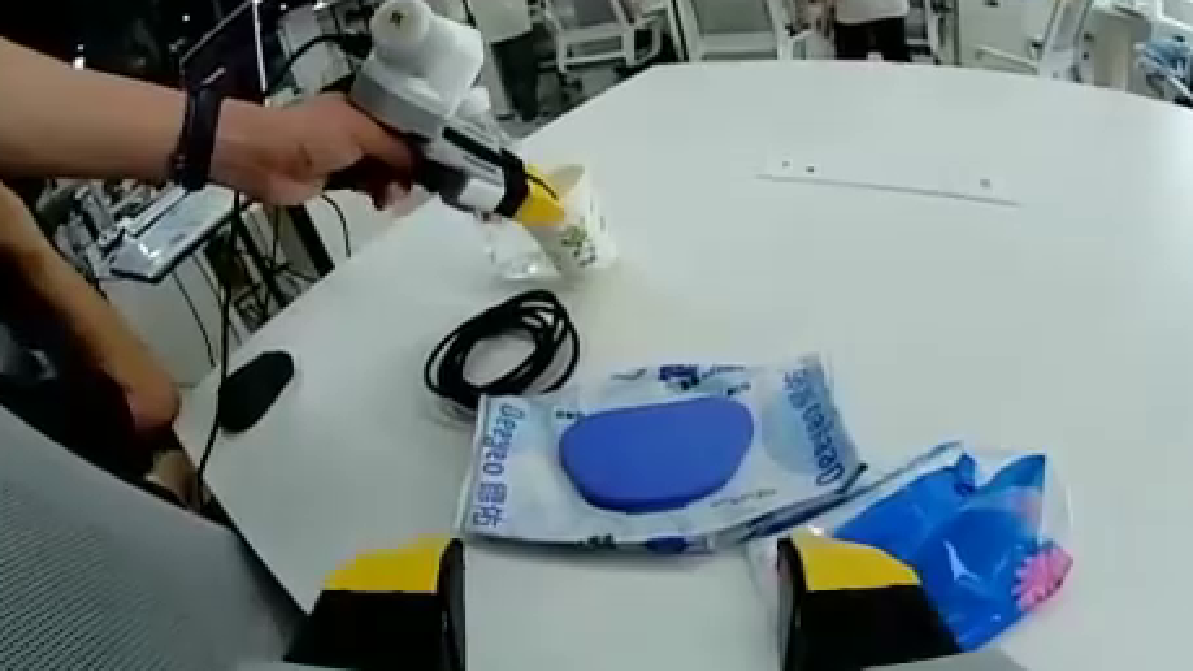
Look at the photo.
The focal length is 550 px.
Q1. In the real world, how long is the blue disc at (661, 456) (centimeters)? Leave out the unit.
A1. 10.0

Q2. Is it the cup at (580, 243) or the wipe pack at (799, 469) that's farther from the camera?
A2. cup

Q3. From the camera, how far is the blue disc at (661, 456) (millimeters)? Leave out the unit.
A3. 287

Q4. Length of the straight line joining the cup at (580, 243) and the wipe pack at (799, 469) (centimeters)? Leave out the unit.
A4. 25.3

